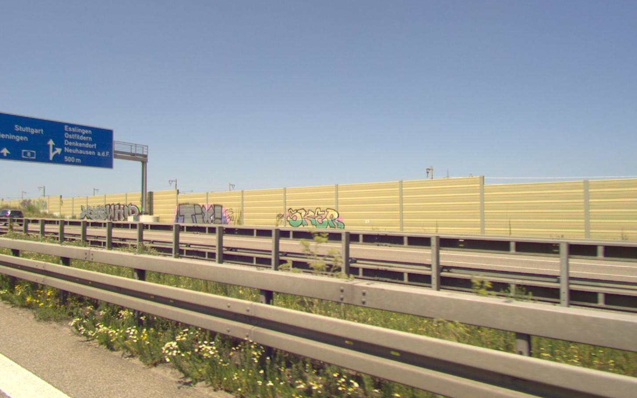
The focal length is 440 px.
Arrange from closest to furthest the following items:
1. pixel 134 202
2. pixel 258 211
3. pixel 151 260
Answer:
pixel 151 260
pixel 258 211
pixel 134 202

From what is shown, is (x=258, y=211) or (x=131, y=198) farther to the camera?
(x=131, y=198)

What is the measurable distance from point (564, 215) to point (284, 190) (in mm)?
18974

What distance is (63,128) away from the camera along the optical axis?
38.8 metres

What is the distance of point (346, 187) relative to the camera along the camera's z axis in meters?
32.1

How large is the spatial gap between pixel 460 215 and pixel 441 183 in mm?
2194

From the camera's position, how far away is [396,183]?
2986 cm

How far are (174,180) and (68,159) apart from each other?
34756mm

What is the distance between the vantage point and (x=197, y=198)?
4235cm

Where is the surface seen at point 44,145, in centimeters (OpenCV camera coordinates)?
(-2477, -470, 3741)

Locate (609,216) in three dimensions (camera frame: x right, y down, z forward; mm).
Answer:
(14215, 821, 23320)

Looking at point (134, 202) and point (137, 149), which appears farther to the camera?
point (134, 202)

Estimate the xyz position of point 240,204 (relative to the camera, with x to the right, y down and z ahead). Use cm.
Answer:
(-699, 45, 3858)

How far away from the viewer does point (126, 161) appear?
44638 mm

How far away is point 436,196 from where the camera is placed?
28291mm

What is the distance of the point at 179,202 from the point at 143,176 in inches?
227

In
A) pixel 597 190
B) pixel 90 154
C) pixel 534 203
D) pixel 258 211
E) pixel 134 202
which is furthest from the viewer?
pixel 134 202

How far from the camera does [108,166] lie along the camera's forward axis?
42.4 metres

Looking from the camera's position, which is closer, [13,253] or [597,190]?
[13,253]

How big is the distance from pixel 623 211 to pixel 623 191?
93cm

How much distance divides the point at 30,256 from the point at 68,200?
192 feet

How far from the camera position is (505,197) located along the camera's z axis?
26003 mm

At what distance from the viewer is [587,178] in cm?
2372
